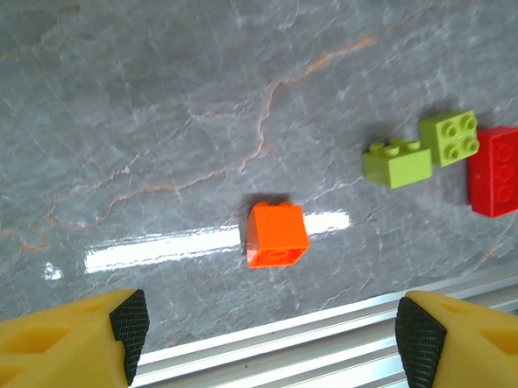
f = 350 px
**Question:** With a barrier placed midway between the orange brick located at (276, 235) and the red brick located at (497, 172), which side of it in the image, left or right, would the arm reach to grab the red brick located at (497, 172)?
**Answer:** Right

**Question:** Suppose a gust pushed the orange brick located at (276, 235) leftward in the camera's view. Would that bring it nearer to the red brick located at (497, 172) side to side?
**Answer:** No

